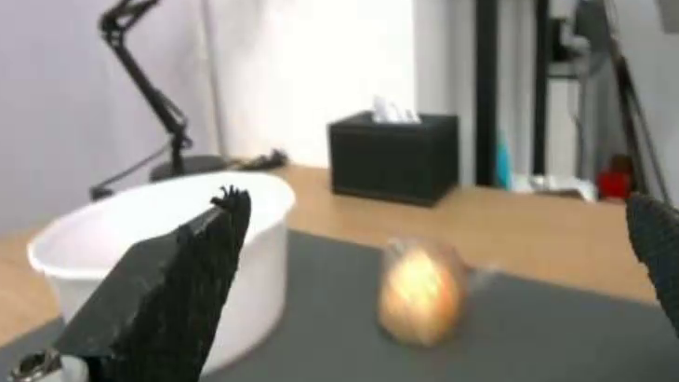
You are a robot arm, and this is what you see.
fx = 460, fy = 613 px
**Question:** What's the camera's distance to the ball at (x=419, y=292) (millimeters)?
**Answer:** approx. 415 mm

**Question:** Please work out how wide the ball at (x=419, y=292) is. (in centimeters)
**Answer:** approx. 8.2 cm

